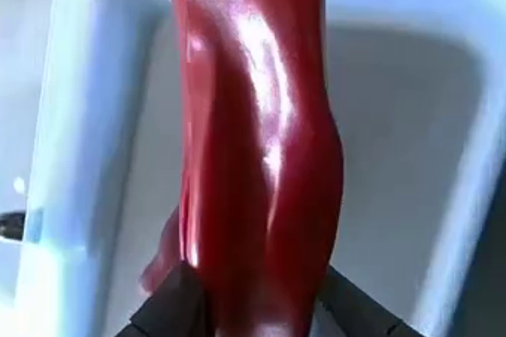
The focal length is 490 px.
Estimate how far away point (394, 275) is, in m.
0.216
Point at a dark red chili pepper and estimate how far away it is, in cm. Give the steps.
Position in the image: (251, 231)
Edge pixels: (184, 173), (341, 182)
Size in pixels = √((341 − 184)² + (182 − 173)²) = 157 px
Physical size ≈ 2.9 cm
Distance = focal length × physical size ÷ size in pixels = 490 × 2.9 ÷ 157 = 9.1 cm
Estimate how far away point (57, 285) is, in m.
0.281
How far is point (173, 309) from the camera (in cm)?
8.1
